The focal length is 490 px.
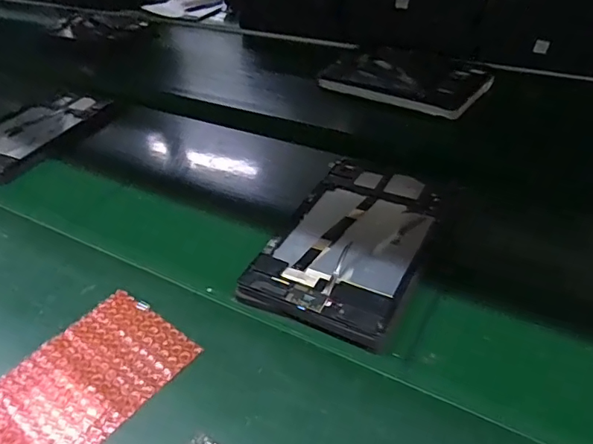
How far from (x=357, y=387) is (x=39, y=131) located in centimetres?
63.1

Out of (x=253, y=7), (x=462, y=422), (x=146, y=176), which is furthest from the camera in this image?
(x=253, y=7)

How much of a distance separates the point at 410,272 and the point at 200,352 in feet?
0.681

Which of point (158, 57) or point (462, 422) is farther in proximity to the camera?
point (158, 57)

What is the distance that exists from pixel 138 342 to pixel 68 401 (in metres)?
0.073

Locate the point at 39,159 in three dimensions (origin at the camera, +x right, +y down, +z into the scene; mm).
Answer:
(-374, -92, 720)

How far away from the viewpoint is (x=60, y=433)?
0.391 metres

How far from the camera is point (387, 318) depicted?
0.434 m

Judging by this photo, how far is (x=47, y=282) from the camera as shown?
0.516m

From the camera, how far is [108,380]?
1.393 feet

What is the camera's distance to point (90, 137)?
0.794m

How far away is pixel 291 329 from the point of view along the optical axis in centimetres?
45.8

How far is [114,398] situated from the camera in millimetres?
411

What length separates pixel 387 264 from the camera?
49.3cm

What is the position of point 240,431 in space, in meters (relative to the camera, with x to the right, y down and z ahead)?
(-0.044, 0.163, 0.385)

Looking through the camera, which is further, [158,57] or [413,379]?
[158,57]

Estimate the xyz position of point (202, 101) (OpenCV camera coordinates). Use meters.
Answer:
(-0.213, -0.272, 1.119)

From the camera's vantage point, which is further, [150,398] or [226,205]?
[226,205]

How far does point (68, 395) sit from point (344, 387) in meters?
0.231

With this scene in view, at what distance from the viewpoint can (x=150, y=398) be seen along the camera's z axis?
0.410 meters

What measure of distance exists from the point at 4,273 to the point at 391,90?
58.7 centimetres

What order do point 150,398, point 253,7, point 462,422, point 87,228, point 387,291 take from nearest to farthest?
point 462,422
point 150,398
point 387,291
point 87,228
point 253,7

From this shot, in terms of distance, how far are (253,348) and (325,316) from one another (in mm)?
69
